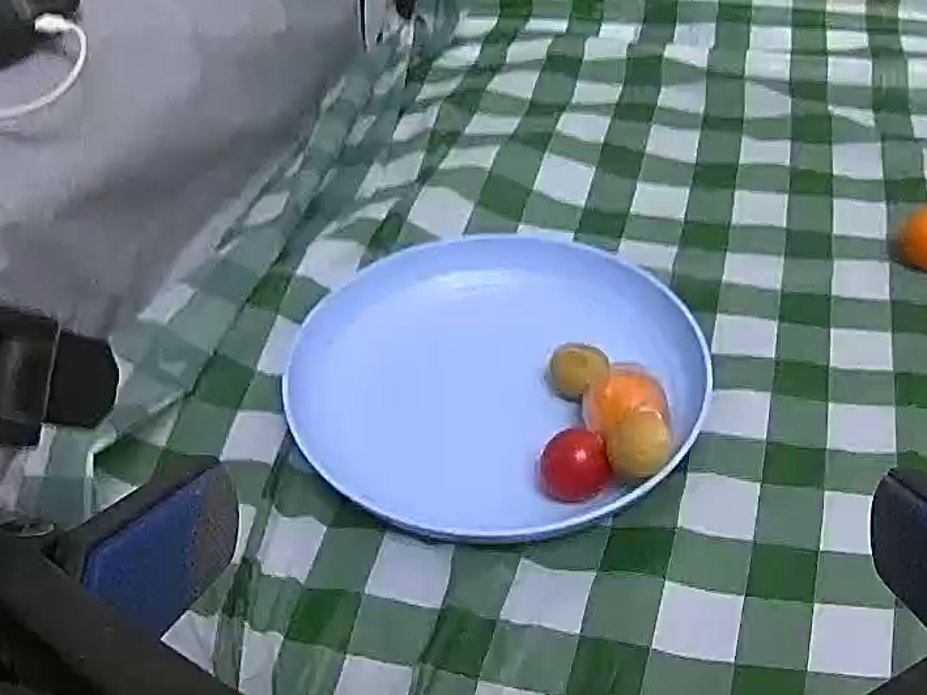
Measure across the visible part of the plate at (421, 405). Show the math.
Real size ~ 19.8 cm
Edge pixels: (283, 388), (710, 388)
Size in the image = 710 - 283 = 427 px
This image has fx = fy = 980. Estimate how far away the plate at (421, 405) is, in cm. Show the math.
Depth = focal length * real size / size in the image = 980 * 19.8 / 427 = 45.4 cm
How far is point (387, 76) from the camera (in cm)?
70.4
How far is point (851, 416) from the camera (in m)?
0.447
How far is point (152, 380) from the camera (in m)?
0.440
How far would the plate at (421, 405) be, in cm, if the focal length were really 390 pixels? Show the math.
Depth = focal length * real size / size in the image = 390 * 19.8 / 427 = 18.1 cm
